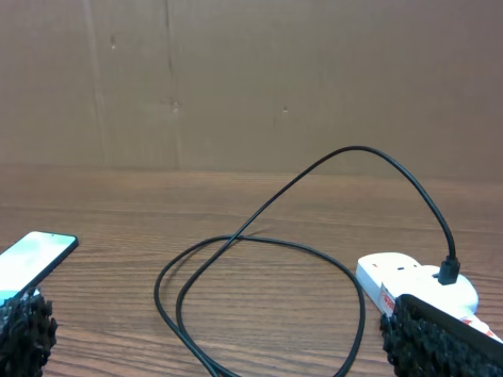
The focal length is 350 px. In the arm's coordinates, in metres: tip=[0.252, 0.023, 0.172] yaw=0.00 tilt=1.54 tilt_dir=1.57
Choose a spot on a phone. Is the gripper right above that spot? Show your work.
Phone: at (16, 271)
Where the gripper would land: below the picture
Offset right in the picture: about -0.241 m
Offset up in the picture: about 0.230 m
Picture right, in the arm's axes = (cos(yaw), sin(yaw)) = (cos(0.00), sin(0.00)) = (1.000, 0.000)
Picture up, in the arm's axes = (-sin(yaw), cos(yaw)) = (0.000, 1.000)
Move = offset right * picture right + offset up * picture up = -0.241 * (1.000, 0.000) + 0.230 * (0.000, 1.000) = (-0.241, 0.230) m
New position = tip + move = (0.252, 0.023) + (-0.241, 0.230) = (0.011, 0.253) m
Length of the move = sqrt((-0.241)^2 + 0.230^2) = 0.333 m
Lined up (within 0.02 m)? 0.333 >= 0.02, so no
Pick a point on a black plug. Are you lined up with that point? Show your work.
Black plug: at (449, 269)
Where the gripper would land: below the picture
Offset right in the picture: about 0.176 m
Offset up in the picture: about 0.149 m
Picture right, in the arm's axes = (cos(yaw), sin(yaw)) = (cos(0.00), sin(0.00)) = (1.000, 0.000)
Picture up, in the arm's axes = (-sin(yaw), cos(yaw)) = (0.000, 1.000)
Move = offset right * picture right + offset up * picture up = 0.176 * (1.000, 0.000) + 0.149 * (0.000, 1.000) = (0.176, 0.149) m
New position = tip + move = (0.252, 0.023) + (0.176, 0.149) = (0.428, 0.172) m
Length of the move = sqrt(0.176^2 + 0.149^2) = 0.231 m
Lined up (within 0.02 m)? 0.231 >= 0.02, so no
